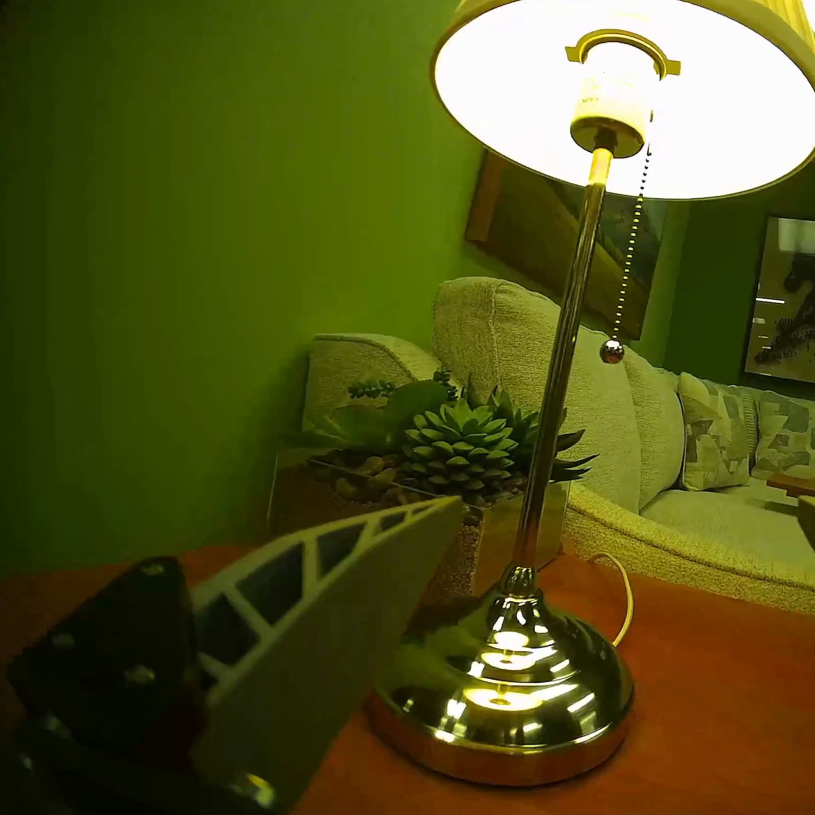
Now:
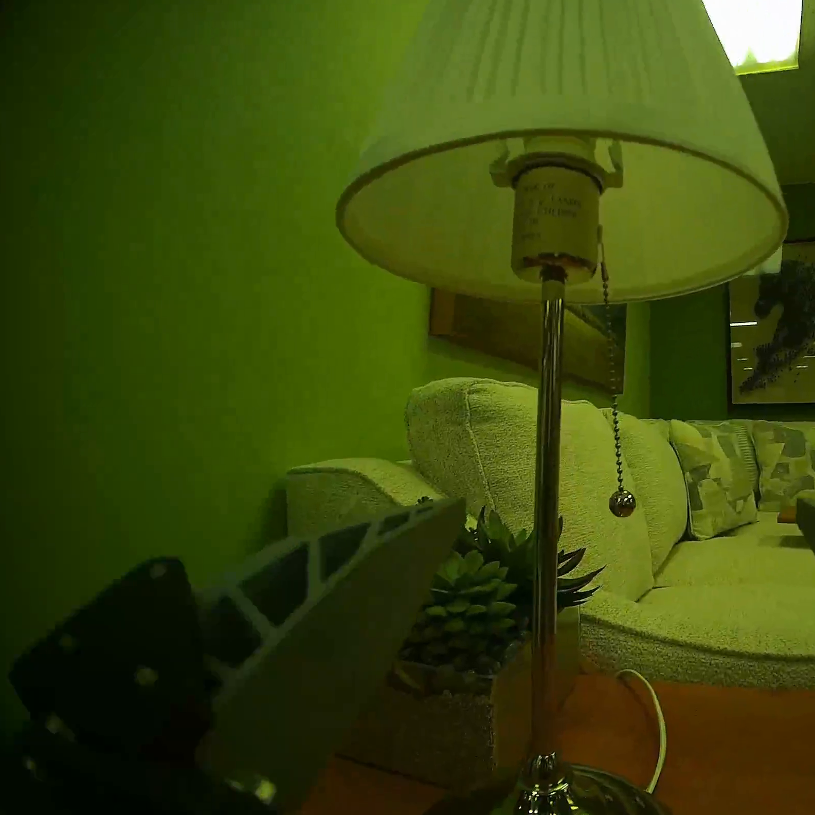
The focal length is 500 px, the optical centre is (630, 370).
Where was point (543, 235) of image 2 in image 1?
[602, 100]
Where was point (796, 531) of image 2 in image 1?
[784, 500]
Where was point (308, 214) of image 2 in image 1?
[369, 97]
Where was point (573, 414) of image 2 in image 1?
[590, 340]
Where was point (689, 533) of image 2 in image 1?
[680, 483]
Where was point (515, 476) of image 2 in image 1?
[528, 377]
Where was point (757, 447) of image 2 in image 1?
[760, 415]
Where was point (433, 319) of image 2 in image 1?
[470, 223]
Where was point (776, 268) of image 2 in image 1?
[813, 248]
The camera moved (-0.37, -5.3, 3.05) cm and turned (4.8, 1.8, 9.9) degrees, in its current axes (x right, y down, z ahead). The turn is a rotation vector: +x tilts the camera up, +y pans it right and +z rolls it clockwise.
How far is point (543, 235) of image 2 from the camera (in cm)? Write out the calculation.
Same point in image 1: (602, 100)
Lens distortion: too large to triangulate
Estimated depth ≈ 24.2 cm
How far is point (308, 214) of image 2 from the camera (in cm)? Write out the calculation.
Same point in image 1: (369, 97)
Lens distortion: too large to triangulate
Estimated depth ≈ 74.2 cm
